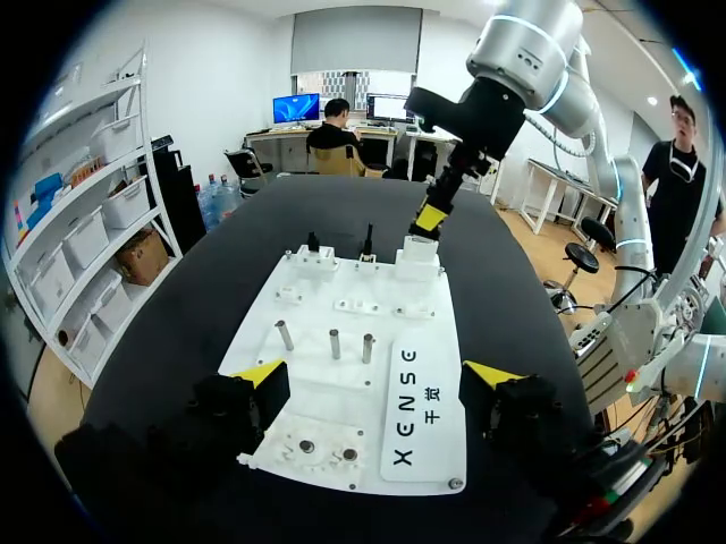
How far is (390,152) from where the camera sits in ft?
7.690

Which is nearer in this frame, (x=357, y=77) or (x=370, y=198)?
(x=370, y=198)

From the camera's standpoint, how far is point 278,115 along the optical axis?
7.847ft

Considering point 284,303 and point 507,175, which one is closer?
point 284,303

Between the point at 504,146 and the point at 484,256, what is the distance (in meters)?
0.254

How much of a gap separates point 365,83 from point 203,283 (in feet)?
10.974

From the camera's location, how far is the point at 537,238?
2.216 metres

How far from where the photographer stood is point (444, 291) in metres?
0.324

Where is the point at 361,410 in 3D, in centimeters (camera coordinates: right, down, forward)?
(-1.1, 12.0, 19.0)

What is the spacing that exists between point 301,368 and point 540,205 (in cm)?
340.2

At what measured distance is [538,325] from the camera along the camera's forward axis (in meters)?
0.280

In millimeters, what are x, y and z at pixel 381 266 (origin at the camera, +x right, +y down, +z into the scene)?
(11, -15, 354)

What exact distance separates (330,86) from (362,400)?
3.623 m

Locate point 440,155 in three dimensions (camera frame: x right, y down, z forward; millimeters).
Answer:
(807, -1471, 2552)

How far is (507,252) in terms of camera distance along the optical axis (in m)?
0.431

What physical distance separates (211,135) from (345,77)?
194.9 centimetres

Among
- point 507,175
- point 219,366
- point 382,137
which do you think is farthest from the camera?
point 507,175

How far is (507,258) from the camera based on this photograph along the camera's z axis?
41.2 cm

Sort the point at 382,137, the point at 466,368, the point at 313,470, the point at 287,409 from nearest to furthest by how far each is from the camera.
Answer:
the point at 466,368 < the point at 313,470 < the point at 287,409 < the point at 382,137

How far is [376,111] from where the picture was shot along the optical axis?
7.920 ft

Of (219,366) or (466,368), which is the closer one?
(466,368)

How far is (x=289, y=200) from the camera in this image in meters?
0.565

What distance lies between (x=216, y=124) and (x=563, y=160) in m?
3.998
